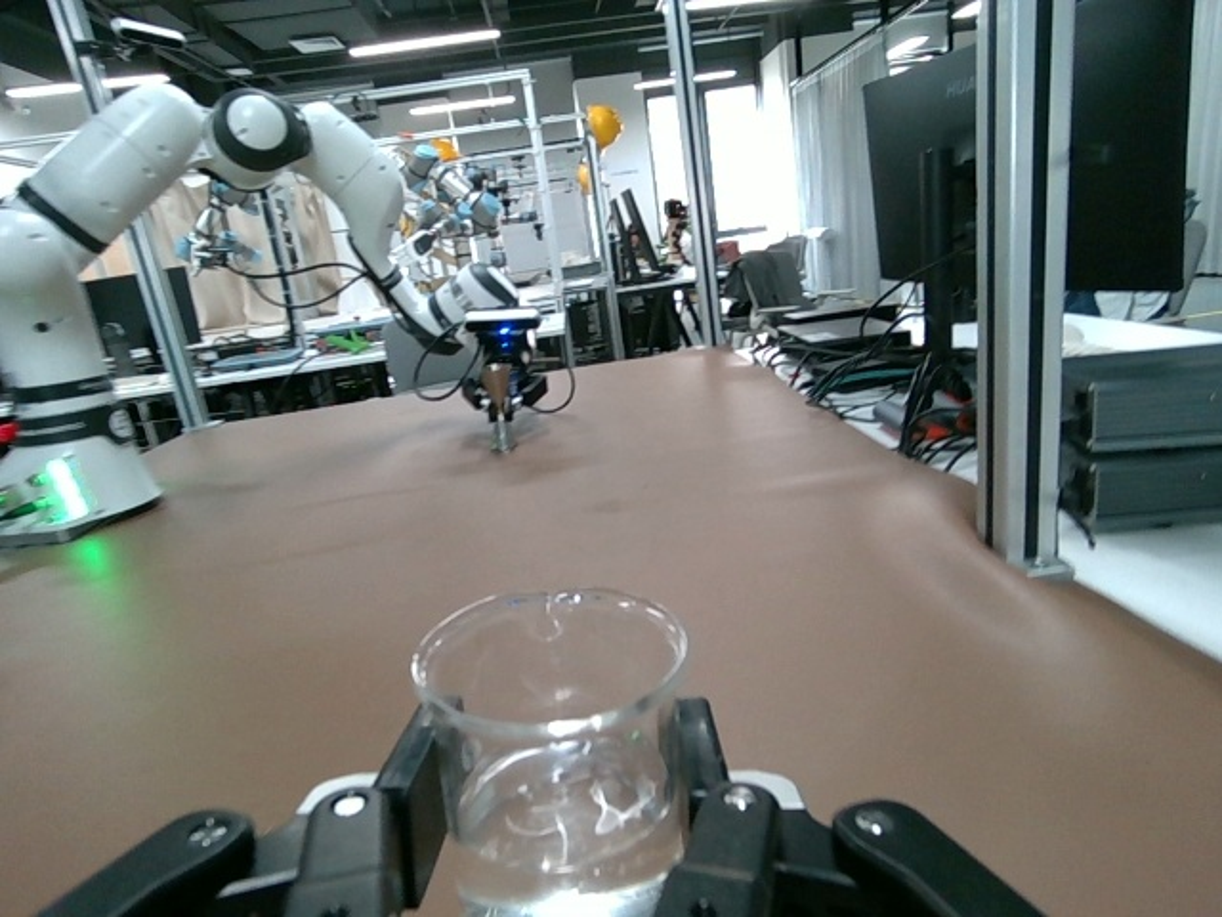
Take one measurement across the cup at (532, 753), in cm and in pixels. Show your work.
Actual size ≈ 4.2 cm
Endpoints: (442, 753), (673, 753)
Apparent size = 673 − 442 = 231 px
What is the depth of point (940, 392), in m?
0.95
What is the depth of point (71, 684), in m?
0.56
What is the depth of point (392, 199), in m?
1.10
